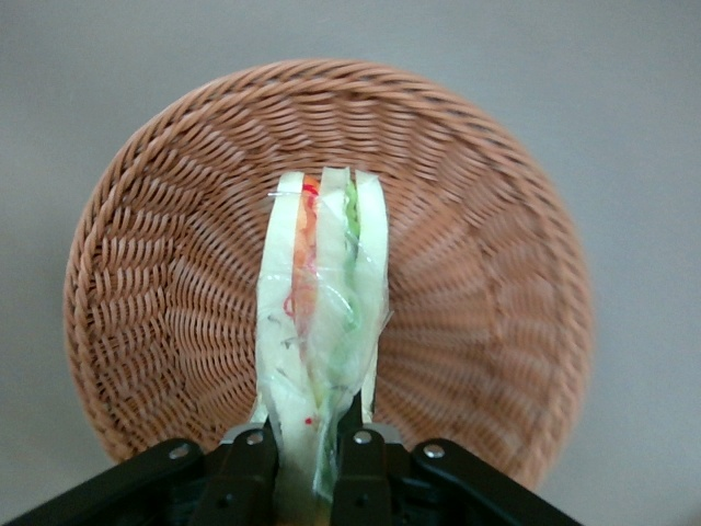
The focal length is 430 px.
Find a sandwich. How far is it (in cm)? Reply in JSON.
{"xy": [323, 319], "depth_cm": 13.7}
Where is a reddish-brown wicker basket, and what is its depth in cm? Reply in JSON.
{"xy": [164, 285], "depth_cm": 28.4}
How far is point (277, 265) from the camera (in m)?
0.143
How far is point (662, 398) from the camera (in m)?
0.271
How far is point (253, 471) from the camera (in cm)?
10.2
